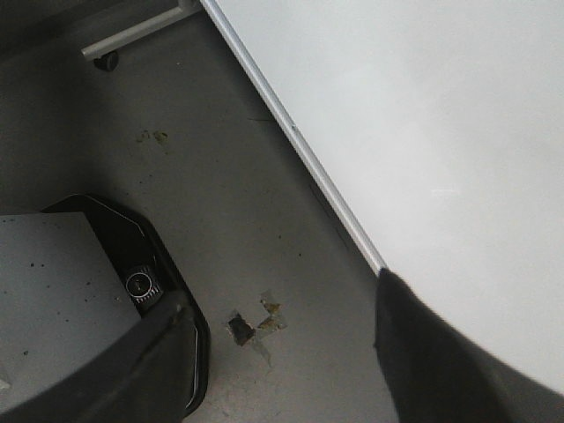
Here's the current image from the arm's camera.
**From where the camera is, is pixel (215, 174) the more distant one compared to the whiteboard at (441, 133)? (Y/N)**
Y.

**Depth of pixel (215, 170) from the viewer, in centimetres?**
97.5 centimetres.

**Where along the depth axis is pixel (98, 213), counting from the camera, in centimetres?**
84.5 centimetres.

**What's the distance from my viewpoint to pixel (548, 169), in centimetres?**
28.7 centimetres.

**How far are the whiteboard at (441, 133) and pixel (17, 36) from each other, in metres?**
0.982 metres.

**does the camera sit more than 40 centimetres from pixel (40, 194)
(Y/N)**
Y.

